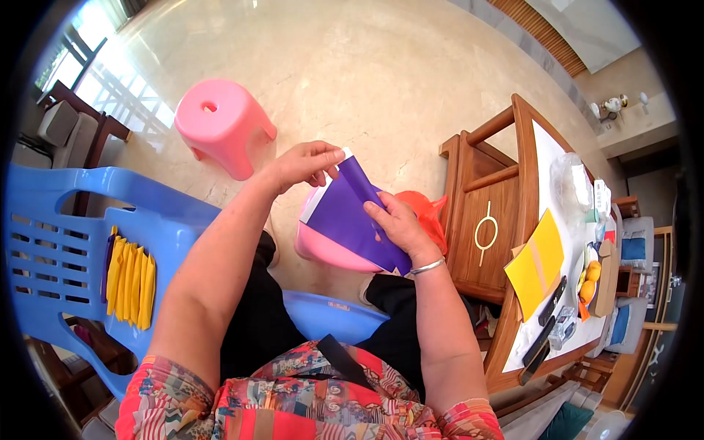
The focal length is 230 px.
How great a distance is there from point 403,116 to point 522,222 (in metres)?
0.757

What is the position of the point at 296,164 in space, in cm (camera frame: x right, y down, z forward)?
(-8.1, -9.2, 33.2)

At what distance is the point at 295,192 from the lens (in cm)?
87.7

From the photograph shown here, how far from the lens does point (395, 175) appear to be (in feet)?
3.046

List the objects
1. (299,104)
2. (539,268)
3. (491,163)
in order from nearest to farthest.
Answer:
(539,268) → (491,163) → (299,104)

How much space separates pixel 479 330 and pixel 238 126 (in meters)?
1.180

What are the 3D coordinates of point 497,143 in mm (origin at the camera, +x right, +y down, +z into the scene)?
(887, -485, 1077)

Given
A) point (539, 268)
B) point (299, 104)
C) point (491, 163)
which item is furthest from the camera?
point (299, 104)

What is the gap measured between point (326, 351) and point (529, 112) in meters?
0.805

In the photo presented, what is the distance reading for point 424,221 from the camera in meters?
0.817

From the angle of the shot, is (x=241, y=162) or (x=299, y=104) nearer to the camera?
(x=241, y=162)

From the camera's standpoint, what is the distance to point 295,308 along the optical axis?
49.9 centimetres

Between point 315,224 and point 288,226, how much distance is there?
1.061 feet

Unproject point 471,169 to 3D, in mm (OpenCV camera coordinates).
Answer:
(469, -212, 762)

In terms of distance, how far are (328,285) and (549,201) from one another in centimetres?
81.6

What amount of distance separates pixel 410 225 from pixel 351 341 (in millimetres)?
295

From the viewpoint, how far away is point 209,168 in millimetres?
889

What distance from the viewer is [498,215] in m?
0.545

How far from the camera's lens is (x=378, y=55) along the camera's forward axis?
977 mm

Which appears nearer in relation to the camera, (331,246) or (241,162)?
(331,246)

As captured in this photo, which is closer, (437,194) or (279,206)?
(279,206)

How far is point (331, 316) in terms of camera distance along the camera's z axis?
0.501m

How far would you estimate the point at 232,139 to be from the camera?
0.669m
